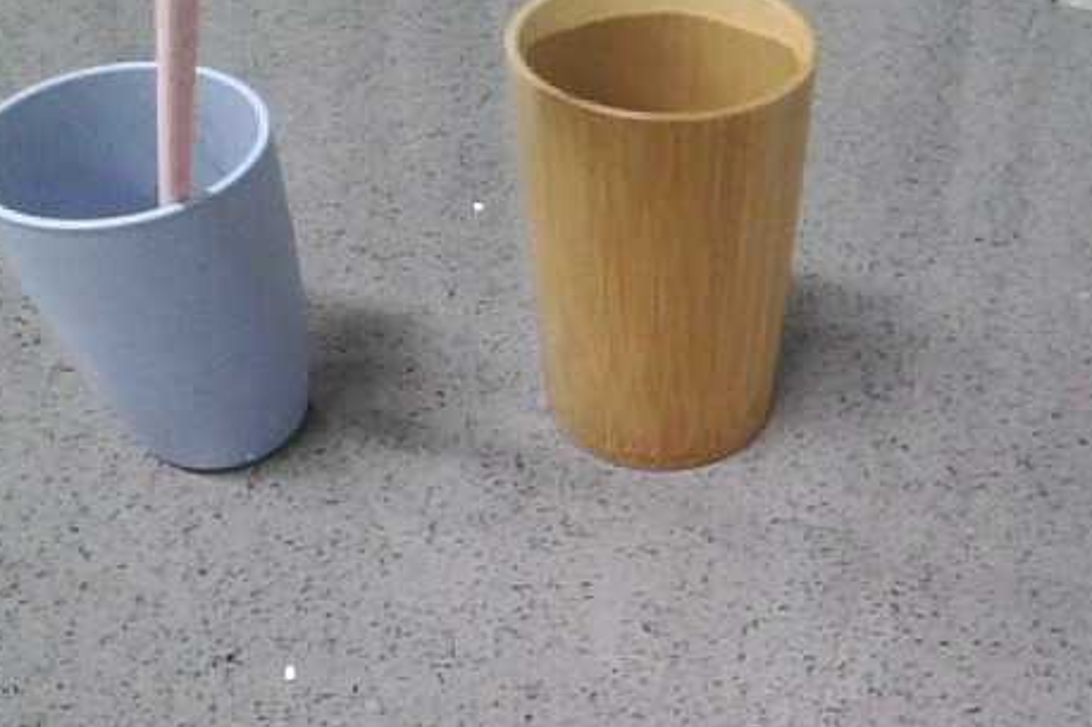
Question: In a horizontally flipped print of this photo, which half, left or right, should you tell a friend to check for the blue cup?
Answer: right

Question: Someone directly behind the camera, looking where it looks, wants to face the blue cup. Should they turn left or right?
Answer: left

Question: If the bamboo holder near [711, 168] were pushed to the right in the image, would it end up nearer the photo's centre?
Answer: no

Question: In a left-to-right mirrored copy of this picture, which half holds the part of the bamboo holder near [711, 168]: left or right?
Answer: left

